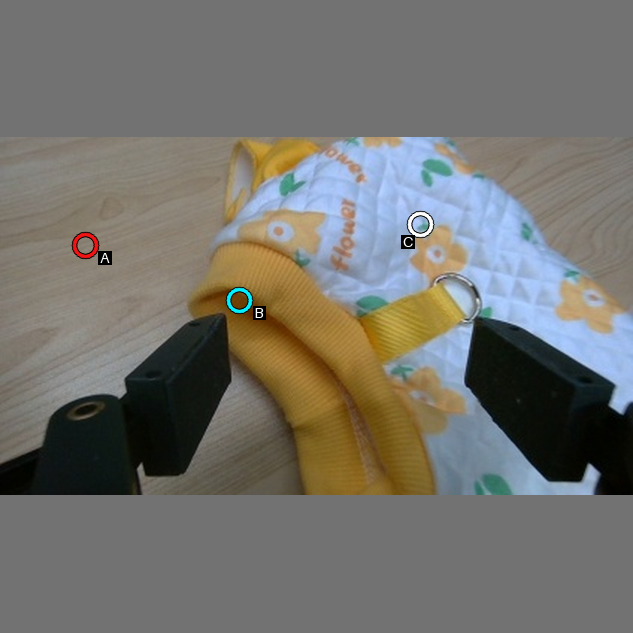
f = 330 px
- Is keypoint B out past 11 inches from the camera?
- No
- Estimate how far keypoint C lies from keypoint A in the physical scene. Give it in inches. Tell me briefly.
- About 6.2 inches.
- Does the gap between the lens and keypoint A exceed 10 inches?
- No
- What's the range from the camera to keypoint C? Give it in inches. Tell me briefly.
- About 5.8 inches.
